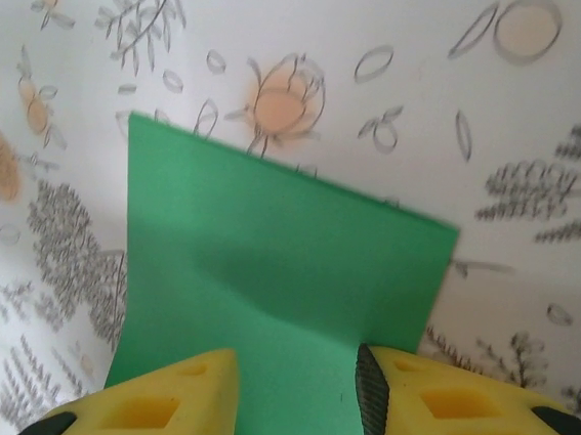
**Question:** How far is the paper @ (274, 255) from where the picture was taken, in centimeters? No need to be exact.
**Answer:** 10 cm or so.

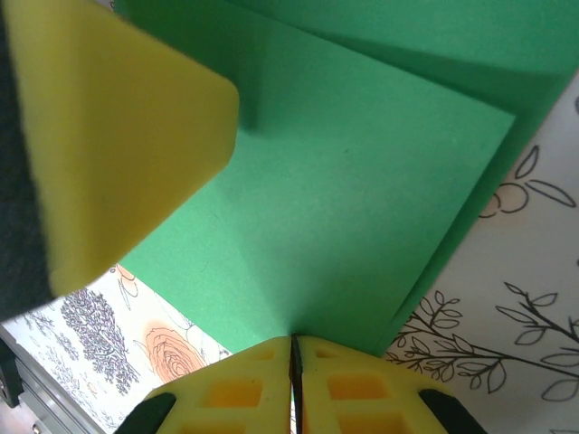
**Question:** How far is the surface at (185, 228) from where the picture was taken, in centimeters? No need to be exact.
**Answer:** 10 cm or so.

